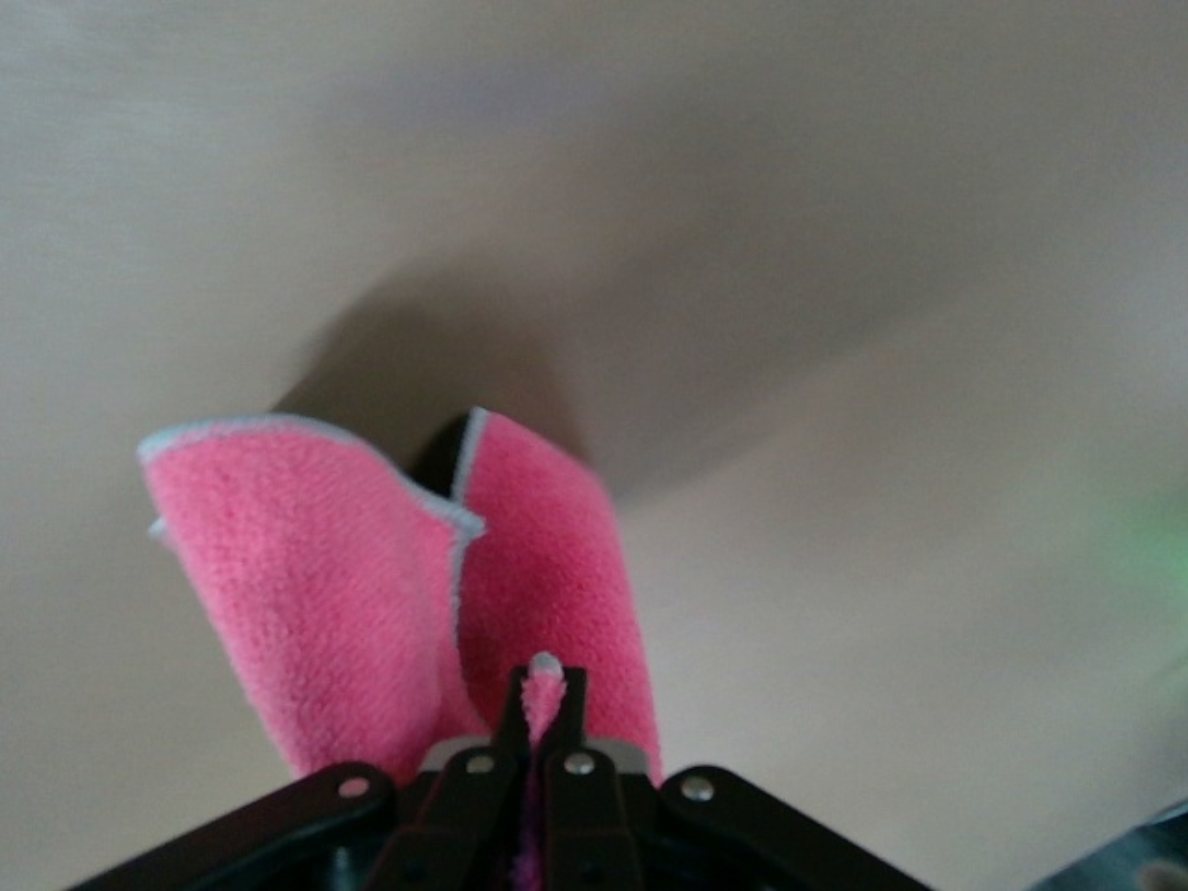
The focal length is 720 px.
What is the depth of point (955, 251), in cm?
27.5
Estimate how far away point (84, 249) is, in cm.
20.4
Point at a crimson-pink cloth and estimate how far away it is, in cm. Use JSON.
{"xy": [344, 580], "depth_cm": 16.0}
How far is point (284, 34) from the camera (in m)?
0.191
